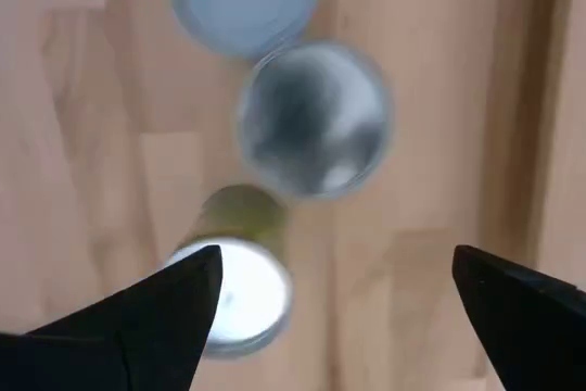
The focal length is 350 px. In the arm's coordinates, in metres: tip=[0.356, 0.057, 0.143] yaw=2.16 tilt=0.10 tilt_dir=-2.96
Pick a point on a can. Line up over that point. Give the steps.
Can: pixel (241, 221)
Going straight down, the gripper lands at: (317, 168)
Gap right in the picture ≈ -0.045 m
Gap up in the picture ≈ -0.017 m
Picture right, in the arm's axes = (cos(yaw), sin(yaw)) = (cos(2.16), sin(2.16)) = (-0.556, 0.831)
Picture up, in the arm's axes = (-sin(yaw), cos(yaw)) = (-0.831, -0.556)
Move = gap right × picture right + gap up × picture up = -0.045 × (-0.556, 0.831) + (-0.017) × (-0.831, -0.556) = (0.039, -0.028) m
New position = tip + move = (0.356, 0.057) + (0.039, -0.028) = (0.395, 0.029) m
Distance to move = √(0.039² + (-0.028)²) = 0.048 m
Lined up already (within 0.02 m)? 0.048 ≥ 0.02, so no
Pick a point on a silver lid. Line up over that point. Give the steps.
Silver lid: pixel (253, 307)
Going straight down, the gripper lands at: (317, 168)
Gap right in the picture ≈ -0.036 m
Gap up in the picture ≈ -0.050 m
Picture right, in the arm's axes = (cos(yaw), sin(yaw)) = (cos(2.16), sin(2.16)) = (-0.556, 0.831)
Picture up, in the arm's axes = (-sin(yaw), cos(yaw)) = (-0.831, -0.556)
Move = gap right × picture right + gap up × picture up = -0.036 × (-0.556, 0.831) + (-0.050) × (-0.831, -0.556) = (0.062, -0.002) m
New position = tip + move = (0.356, 0.057) + (0.062, -0.002) = (0.418, 0.055) m
Distance to move = √(0.062² + (-0.002)²) = 0.062 m
Lined up already (within 0.02 m)? 0.062 ≥ 0.02, so no
